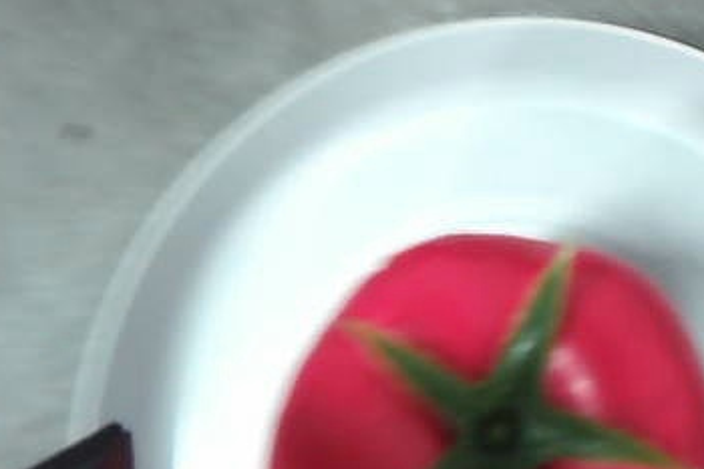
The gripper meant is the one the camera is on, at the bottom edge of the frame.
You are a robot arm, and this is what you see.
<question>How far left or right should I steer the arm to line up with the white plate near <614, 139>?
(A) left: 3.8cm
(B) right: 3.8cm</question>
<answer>(B)</answer>
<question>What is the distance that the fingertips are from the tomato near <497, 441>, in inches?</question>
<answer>0.6in</answer>
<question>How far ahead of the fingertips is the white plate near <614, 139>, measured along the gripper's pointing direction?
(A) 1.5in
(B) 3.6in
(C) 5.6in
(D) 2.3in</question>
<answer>(B)</answer>
